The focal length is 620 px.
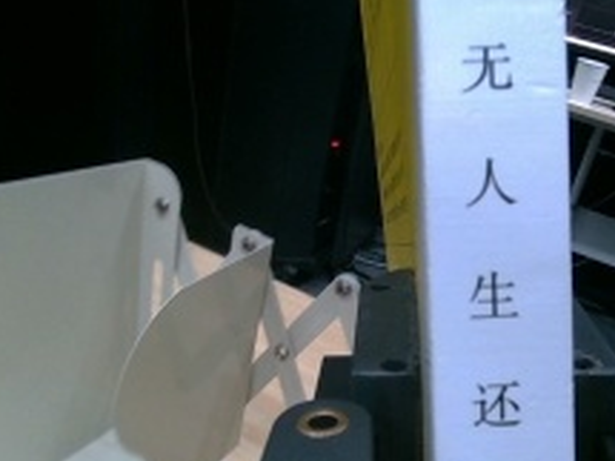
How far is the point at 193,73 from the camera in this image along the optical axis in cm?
165.9

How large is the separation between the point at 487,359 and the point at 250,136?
66.93 inches

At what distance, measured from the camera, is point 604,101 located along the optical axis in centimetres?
151.0

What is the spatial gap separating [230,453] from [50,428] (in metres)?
0.101

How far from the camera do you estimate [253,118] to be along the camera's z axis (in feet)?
5.628

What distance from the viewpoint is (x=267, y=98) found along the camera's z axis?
1684mm

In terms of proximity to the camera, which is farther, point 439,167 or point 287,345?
point 287,345

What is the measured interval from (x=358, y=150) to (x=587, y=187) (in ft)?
2.479

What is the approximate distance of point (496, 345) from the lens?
0.064 meters

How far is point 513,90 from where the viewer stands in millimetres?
63

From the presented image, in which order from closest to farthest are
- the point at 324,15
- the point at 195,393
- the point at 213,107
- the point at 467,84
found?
1. the point at 467,84
2. the point at 195,393
3. the point at 324,15
4. the point at 213,107

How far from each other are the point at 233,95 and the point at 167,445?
1.468 meters

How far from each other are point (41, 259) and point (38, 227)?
0.016 meters

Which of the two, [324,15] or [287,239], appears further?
[287,239]

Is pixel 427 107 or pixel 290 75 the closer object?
pixel 427 107

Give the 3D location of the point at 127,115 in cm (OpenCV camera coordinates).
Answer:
(-41.9, -26.9, 158.7)

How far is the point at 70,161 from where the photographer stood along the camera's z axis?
1615mm

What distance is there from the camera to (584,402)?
71 millimetres

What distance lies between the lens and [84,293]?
0.340 meters

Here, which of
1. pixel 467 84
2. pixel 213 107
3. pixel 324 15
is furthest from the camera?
pixel 213 107

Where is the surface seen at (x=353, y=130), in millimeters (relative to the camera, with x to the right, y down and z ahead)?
(132, -273, 1733)

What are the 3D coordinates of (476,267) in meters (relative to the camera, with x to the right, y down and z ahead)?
(0.018, 0.004, 0.064)

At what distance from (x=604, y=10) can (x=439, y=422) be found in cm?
191.6
